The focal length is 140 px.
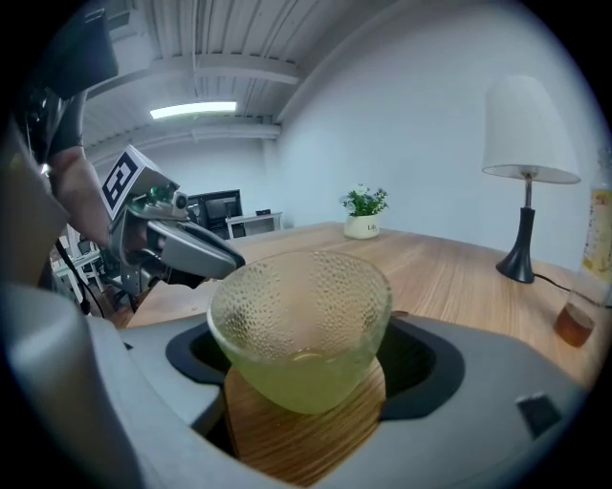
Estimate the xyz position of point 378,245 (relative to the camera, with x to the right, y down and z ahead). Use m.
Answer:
(0.201, 0.016, 0.377)

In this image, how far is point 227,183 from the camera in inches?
116.09

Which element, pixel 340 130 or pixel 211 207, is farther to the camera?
pixel 211 207

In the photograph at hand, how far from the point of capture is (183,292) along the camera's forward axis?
0.729ft

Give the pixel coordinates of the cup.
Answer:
[300, 325]

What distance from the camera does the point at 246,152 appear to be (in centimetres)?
297.4

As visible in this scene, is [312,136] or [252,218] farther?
[252,218]

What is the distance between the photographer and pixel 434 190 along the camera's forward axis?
0.762 meters

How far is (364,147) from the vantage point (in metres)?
1.153

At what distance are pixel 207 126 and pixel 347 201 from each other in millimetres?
3012

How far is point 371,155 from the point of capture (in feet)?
3.672

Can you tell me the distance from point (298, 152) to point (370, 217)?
2180mm

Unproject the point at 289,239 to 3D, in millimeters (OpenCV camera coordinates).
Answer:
(-62, -4, 551)

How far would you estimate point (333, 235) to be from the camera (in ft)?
1.807

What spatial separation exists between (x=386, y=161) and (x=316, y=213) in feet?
4.021

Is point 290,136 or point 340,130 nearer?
point 340,130

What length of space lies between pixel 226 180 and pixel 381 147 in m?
3.149

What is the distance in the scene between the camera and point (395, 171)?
0.979 metres
